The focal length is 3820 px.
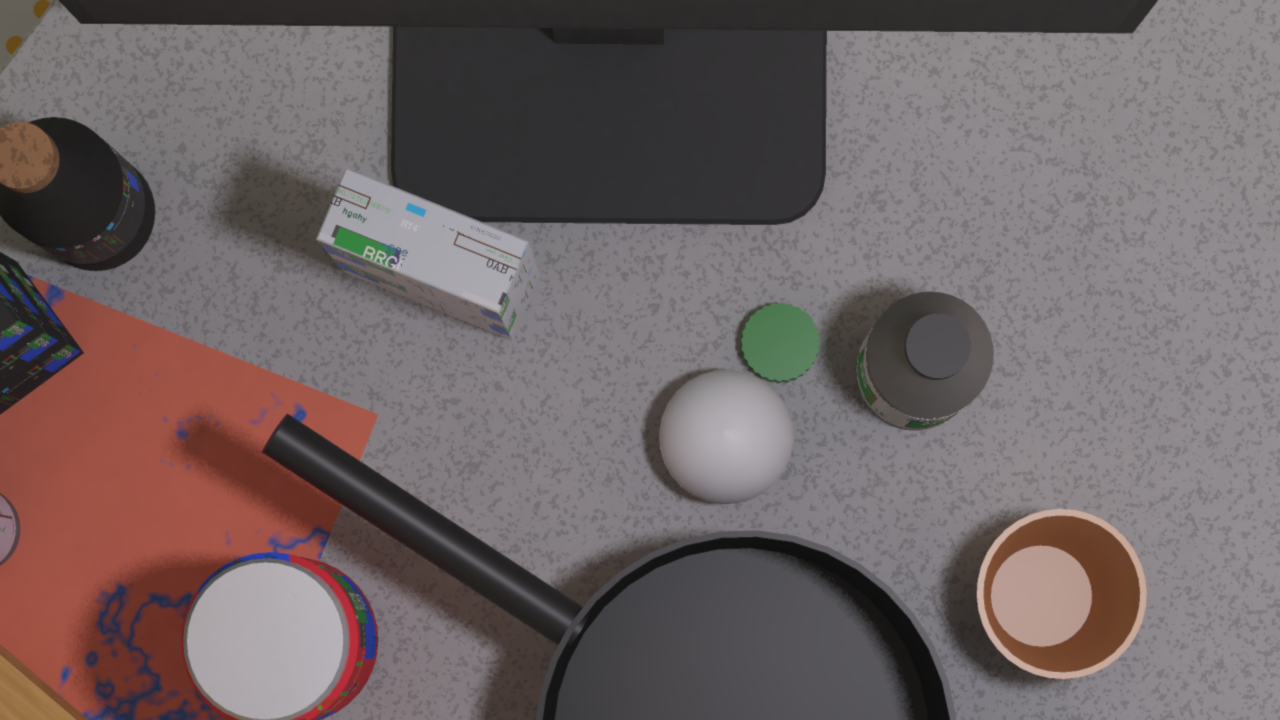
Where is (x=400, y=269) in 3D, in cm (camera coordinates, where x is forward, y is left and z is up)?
(177.2, 11.1, 4.2)

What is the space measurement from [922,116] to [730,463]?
214mm

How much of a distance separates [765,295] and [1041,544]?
18.7 centimetres

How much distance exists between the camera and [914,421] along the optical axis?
1.854 meters

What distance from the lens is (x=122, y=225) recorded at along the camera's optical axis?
6.085 ft

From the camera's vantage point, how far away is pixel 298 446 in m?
1.788

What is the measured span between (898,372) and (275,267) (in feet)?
1.127

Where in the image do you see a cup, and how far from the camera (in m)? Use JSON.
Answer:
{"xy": [1061, 593], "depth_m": 1.920}

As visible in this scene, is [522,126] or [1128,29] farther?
[522,126]

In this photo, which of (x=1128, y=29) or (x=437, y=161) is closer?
(x=1128, y=29)

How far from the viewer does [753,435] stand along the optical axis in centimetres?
186.6

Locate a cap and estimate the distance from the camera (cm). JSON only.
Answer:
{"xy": [780, 343], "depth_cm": 191.7}

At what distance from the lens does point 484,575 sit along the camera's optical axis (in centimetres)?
180.3

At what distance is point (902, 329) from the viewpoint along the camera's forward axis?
1789 millimetres

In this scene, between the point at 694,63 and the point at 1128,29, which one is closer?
the point at 1128,29

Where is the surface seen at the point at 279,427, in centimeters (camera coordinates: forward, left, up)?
(179.0, 16.9, -3.2)

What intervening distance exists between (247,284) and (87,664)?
208mm

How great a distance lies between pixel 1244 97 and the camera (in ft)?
6.370

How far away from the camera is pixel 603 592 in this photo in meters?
1.811
